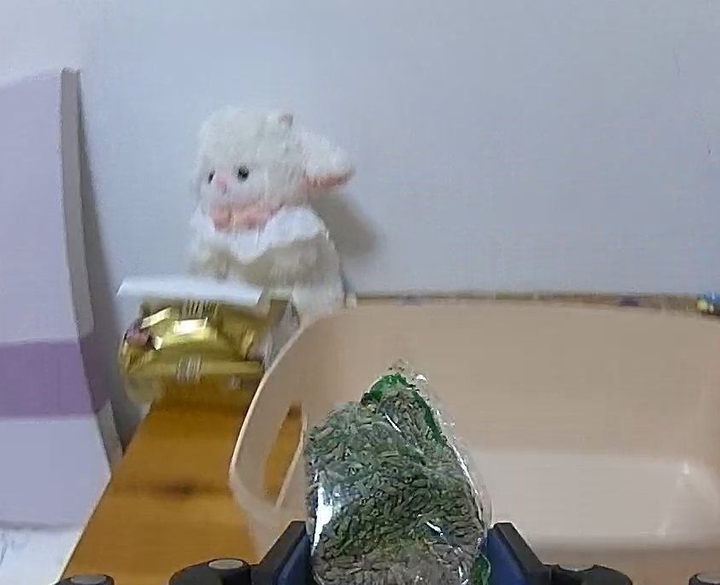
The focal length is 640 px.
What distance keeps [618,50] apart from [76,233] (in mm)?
608

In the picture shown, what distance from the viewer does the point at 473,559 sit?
13.0cm

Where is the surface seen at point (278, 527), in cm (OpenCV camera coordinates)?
(-3.2, 8.8, 22.7)

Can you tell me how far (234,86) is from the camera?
2.088 ft

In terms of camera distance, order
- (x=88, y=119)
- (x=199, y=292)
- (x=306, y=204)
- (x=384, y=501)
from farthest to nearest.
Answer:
(x=88, y=119) > (x=306, y=204) > (x=199, y=292) > (x=384, y=501)

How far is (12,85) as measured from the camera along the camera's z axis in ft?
1.95

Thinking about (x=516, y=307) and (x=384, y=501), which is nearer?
(x=384, y=501)

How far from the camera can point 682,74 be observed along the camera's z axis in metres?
0.60

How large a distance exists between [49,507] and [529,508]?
2.006 ft

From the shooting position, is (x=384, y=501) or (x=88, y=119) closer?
(x=384, y=501)

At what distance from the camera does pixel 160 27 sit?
611mm

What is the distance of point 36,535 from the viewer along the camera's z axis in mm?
699

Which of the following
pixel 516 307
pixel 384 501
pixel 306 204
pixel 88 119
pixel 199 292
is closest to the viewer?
pixel 384 501

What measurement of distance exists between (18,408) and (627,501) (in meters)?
0.65

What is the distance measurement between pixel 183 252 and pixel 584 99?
18.56 inches

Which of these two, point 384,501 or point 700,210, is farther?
point 700,210

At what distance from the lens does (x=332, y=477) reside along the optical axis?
0.461 feet

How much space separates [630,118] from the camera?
627mm

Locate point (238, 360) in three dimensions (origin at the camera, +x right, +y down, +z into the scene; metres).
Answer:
(-0.098, 0.053, 0.503)

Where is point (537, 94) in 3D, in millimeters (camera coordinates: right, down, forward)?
(181, -211, 625)

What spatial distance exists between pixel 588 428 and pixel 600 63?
1.324 ft

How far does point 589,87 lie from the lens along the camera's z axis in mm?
617

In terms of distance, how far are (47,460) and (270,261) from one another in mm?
390
